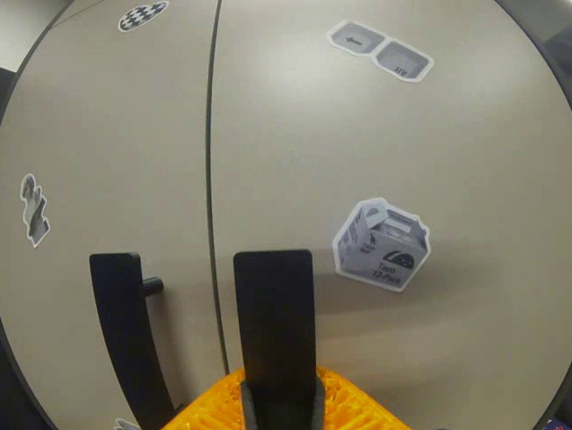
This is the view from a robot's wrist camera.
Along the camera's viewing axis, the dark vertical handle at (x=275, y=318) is 9 centimeters out.
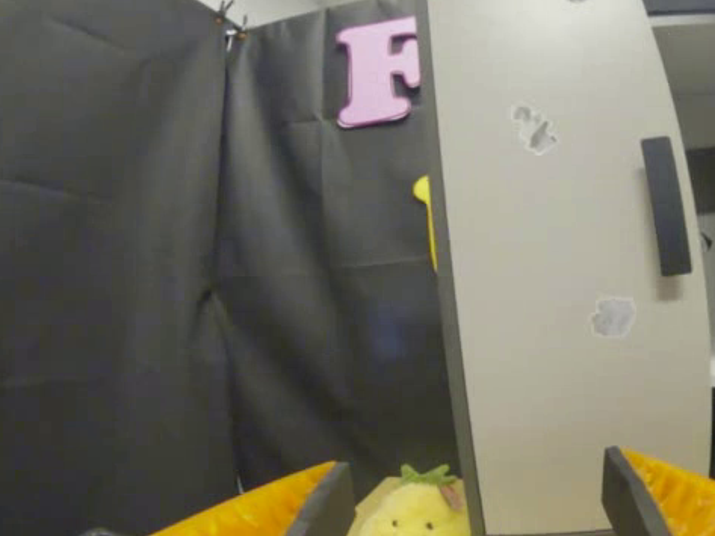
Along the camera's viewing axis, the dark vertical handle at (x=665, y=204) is 40 centimeters out.
